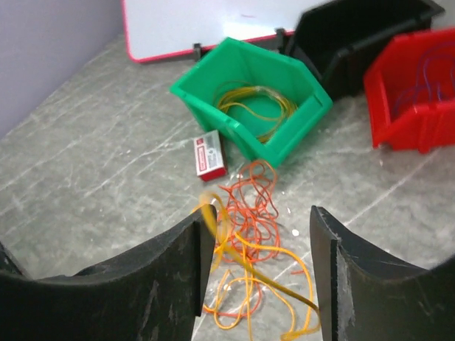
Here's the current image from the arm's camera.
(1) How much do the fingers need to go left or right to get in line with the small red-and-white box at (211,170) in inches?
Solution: left 3.1 in
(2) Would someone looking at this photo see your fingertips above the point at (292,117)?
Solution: no
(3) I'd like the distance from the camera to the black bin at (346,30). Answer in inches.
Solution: around 19.1 in
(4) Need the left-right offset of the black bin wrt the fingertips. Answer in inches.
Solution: right 4.4 in
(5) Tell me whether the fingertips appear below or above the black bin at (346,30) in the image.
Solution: below
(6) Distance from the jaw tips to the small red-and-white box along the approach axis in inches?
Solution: around 7.5 in
